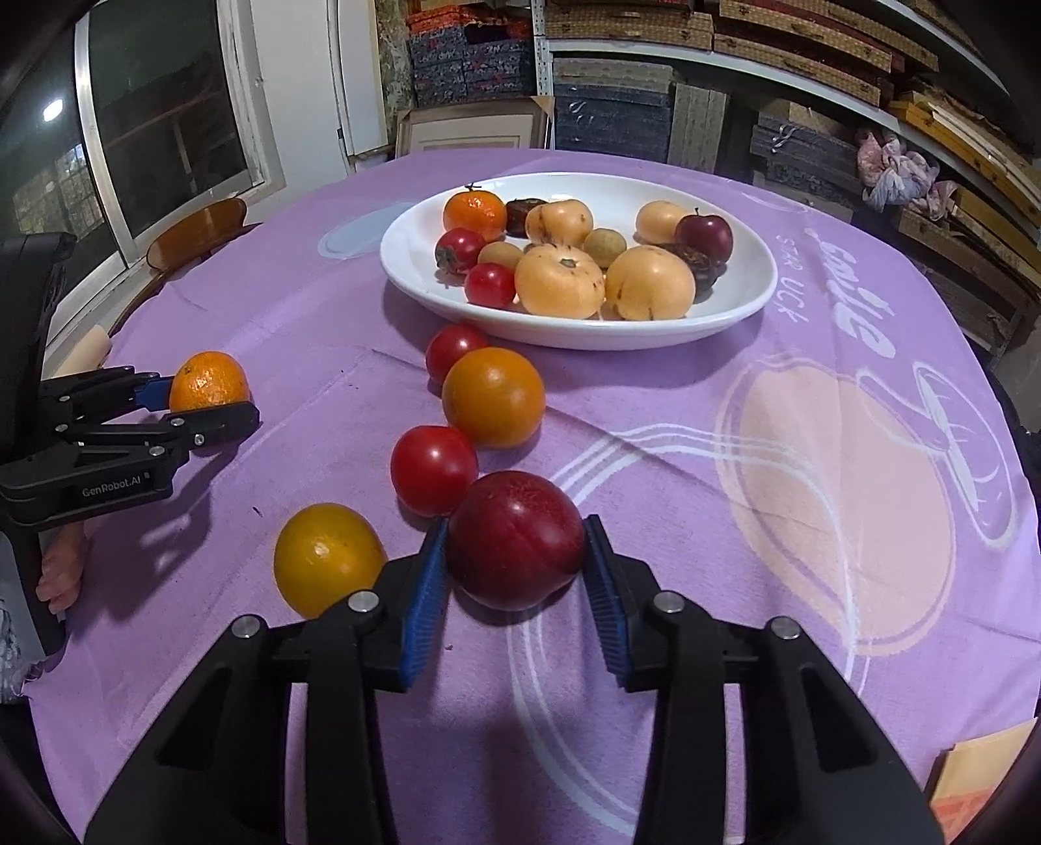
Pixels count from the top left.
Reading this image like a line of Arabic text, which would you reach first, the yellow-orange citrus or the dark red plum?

the dark red plum

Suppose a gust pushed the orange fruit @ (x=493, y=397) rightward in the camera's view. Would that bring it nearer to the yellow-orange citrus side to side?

no

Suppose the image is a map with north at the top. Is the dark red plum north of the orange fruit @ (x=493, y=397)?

no

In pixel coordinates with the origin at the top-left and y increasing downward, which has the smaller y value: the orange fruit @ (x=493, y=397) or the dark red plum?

the orange fruit

